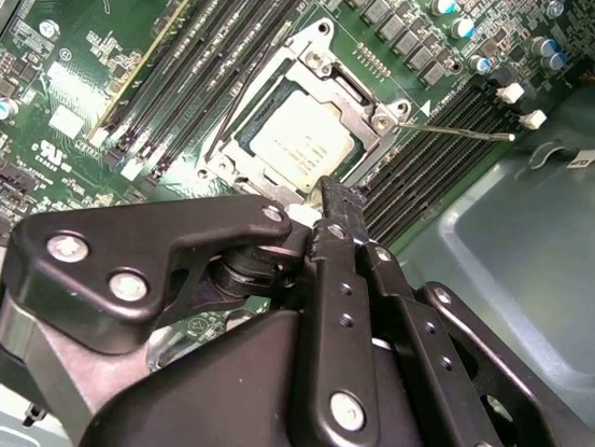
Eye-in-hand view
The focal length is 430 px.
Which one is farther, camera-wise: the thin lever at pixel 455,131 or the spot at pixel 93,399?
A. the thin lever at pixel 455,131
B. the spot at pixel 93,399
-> A.
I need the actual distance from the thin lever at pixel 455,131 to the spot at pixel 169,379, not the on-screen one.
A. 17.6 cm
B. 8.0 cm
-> A.
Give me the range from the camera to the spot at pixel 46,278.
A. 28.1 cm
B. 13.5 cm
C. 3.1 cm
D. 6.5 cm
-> D.
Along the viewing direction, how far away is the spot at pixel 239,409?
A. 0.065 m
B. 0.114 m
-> A.
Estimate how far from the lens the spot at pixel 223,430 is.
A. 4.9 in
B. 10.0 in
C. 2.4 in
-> C.
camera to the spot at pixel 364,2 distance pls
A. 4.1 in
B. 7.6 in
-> B.
